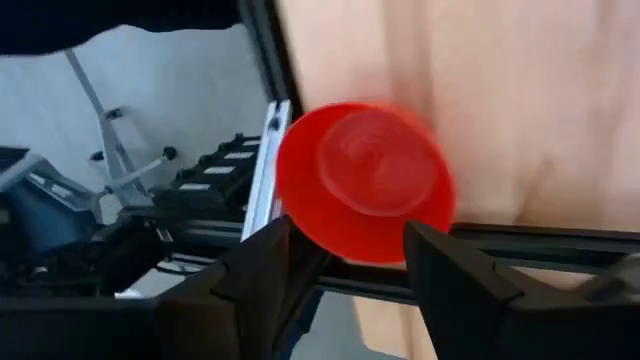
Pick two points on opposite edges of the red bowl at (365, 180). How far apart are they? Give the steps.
Actual span ≈ 11.7 cm
Opposite edges: (276, 179), (453, 187)
Span in pixels = √((453 - 276)² + (187 - 179)²) = 177 px
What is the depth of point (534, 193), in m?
0.21
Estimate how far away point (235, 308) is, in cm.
5.7
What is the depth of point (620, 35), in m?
0.15
